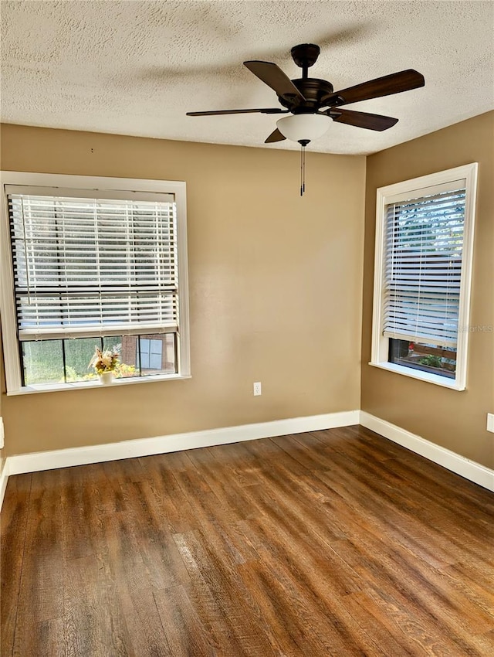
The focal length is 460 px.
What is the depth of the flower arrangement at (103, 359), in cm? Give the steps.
Edges: (89, 362), (119, 362)
Real span ≈ 22.8 cm
Apparent span = 119 - 89 = 30 px
Distance from the camera = focal length × real span / apparent span = 460 × 22.8 / 30 = 349.6 cm
